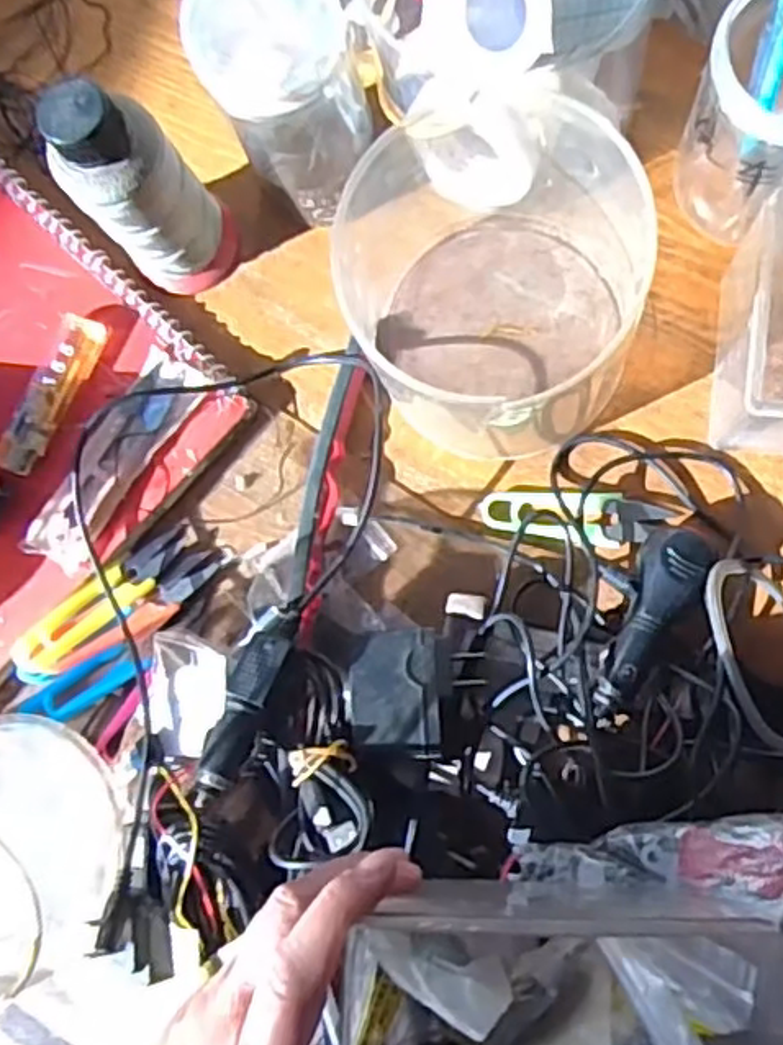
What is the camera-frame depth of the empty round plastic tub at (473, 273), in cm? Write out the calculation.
Edges: (514, 87), (512, 461)
Physical span parallel to the image plane ≈ 17.6 cm
Apparent span = √((514 − 512)² + (461 − 87)²) = 374 px
Focal length ≈ 920 px
Depth = focal length × physical span ÷ apparent span = 920 × 17.6 ÷ 374 = 43.3 cm
